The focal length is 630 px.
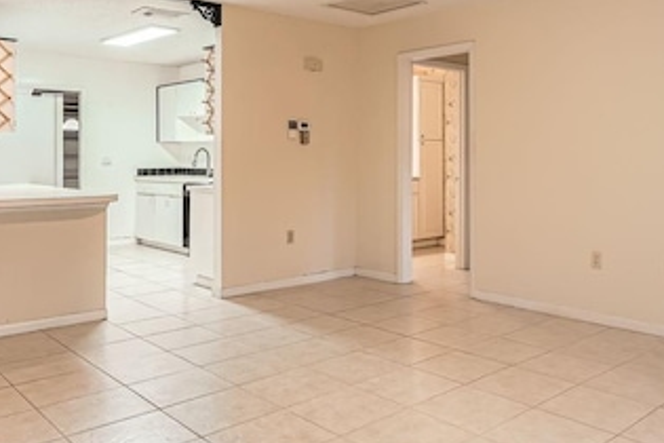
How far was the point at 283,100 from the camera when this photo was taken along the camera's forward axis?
5.47m

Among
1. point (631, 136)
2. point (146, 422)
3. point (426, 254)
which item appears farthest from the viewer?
point (426, 254)

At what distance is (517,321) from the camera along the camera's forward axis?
428cm

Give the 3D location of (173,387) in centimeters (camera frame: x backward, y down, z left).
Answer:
(-324, 79, 75)

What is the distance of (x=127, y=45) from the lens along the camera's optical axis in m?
7.11

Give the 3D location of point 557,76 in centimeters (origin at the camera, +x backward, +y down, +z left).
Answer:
(-427, -103, -160)

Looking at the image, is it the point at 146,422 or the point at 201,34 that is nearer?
the point at 146,422

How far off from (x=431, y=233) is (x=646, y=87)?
4074 millimetres

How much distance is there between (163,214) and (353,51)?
11.0 feet

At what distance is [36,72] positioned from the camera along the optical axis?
305 inches

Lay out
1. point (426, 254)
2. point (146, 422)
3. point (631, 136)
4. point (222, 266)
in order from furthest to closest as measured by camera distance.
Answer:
1. point (426, 254)
2. point (222, 266)
3. point (631, 136)
4. point (146, 422)

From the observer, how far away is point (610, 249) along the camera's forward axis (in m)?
4.06

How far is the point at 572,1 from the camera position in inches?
163

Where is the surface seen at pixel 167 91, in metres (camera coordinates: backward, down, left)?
(-8.38, -1.71, 2.11)

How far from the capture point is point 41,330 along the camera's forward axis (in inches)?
170

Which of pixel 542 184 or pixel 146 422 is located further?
pixel 542 184

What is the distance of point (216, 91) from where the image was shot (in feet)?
17.1

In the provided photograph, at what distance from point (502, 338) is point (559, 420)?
1241mm

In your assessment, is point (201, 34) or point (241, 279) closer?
point (241, 279)

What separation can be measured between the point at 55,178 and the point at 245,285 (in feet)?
13.0

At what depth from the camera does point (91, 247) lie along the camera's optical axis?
4.51 metres

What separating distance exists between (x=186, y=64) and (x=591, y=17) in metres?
5.63

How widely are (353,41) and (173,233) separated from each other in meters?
3.31
